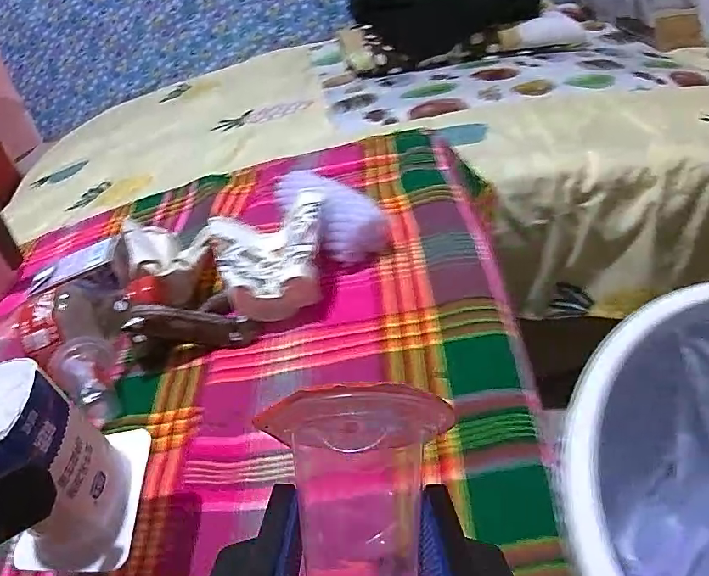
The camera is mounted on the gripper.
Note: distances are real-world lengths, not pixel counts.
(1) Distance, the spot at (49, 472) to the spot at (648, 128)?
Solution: Approximately 72.8 centimeters
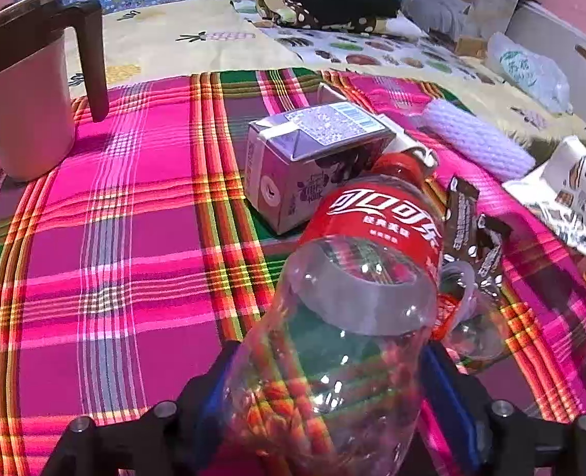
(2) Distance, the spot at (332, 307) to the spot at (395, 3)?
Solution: Approximately 117.2 centimeters
